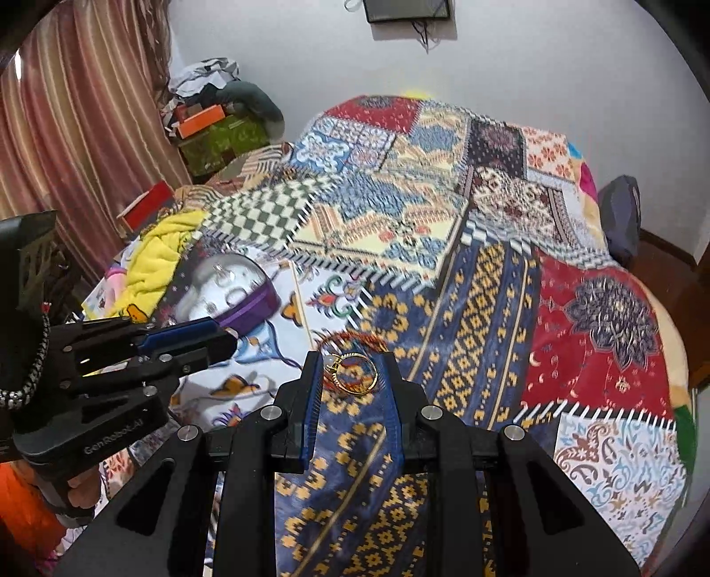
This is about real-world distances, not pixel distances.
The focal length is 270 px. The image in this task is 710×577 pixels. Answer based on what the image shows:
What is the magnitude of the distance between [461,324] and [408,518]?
0.506 feet

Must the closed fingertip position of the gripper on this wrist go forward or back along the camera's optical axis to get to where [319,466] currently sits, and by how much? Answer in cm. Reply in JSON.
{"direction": "forward", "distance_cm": 2.8}

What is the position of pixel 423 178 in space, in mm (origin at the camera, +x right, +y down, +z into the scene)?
(141, -208, 453)

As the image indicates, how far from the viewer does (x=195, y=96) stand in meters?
1.10

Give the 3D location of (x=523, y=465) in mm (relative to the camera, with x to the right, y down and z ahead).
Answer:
(47, 45, 50)

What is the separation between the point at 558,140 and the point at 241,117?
1621 mm

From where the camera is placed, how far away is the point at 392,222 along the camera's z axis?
0.900ft

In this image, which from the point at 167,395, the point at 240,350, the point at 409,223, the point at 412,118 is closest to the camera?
the point at 167,395

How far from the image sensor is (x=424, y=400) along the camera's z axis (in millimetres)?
87

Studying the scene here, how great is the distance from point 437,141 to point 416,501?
0.65 metres

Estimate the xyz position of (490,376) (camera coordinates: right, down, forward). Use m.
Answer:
(0.111, 0.064, 0.184)

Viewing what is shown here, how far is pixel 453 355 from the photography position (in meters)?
0.20

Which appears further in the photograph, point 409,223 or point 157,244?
point 157,244

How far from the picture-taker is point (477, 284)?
0.22 metres

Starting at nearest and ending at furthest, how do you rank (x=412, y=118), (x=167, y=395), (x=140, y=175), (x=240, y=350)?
(x=167, y=395), (x=240, y=350), (x=412, y=118), (x=140, y=175)

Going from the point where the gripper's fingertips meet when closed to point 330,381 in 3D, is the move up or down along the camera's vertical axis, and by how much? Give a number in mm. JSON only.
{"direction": "down", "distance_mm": 31}

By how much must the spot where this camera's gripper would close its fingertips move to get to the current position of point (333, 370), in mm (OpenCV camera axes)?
(-10, 23, 77)

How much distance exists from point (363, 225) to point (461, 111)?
0.59 metres

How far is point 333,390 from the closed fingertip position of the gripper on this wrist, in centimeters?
7.6

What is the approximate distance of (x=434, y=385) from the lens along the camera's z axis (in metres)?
0.19

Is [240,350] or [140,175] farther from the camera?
[140,175]

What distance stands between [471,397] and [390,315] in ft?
0.31

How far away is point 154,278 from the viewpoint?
1.463 ft

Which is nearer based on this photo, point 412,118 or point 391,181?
point 391,181

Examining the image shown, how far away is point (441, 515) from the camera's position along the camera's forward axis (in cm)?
4.1

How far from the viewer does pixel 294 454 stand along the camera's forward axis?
0.214ft

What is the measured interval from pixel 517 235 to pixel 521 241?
17 millimetres
